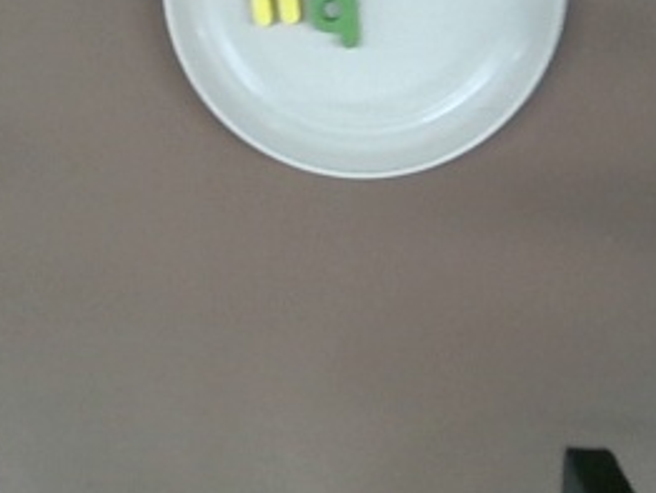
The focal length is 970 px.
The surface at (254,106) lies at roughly 507 mm from the camera.
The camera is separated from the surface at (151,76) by 513 mm.
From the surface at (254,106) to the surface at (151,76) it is 58 mm.
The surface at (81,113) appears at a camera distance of 524 mm.
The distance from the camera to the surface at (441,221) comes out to 546 mm.
